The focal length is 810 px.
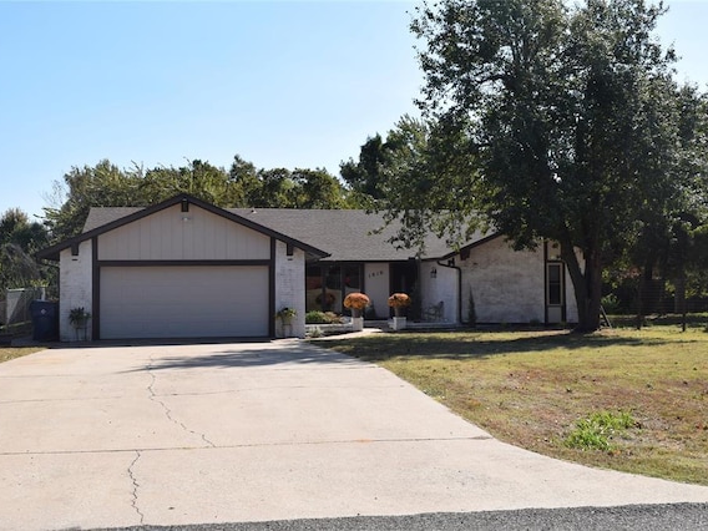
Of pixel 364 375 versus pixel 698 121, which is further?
pixel 698 121

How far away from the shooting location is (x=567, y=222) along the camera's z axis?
957 inches

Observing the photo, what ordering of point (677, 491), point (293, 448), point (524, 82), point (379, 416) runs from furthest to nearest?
1. point (524, 82)
2. point (379, 416)
3. point (293, 448)
4. point (677, 491)

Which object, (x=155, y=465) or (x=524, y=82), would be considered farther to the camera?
(x=524, y=82)

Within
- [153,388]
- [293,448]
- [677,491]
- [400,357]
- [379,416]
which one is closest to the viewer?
[677,491]

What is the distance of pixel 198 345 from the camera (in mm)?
21091

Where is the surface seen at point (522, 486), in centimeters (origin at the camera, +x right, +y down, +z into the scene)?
(148, 194, 714)

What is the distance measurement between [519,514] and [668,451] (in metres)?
3.08

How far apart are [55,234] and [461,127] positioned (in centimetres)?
3416

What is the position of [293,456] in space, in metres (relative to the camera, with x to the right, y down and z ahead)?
(-0.61, 1.94, 8.22)

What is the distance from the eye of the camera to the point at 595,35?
21.8m

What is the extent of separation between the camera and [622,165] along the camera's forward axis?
22316mm

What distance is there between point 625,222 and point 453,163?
5145 mm

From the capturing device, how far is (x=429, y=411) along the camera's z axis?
35.0 feet

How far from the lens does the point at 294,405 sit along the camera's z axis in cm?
1118

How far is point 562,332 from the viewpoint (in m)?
26.1

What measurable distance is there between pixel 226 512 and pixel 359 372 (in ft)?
27.3

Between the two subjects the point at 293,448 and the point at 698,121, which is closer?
the point at 293,448

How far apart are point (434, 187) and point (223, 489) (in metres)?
17.8

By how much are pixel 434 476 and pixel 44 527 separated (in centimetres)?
338

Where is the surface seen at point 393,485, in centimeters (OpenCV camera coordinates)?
(35, 195, 719)

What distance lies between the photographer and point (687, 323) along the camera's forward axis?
97.6ft

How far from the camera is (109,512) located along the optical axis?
636 cm
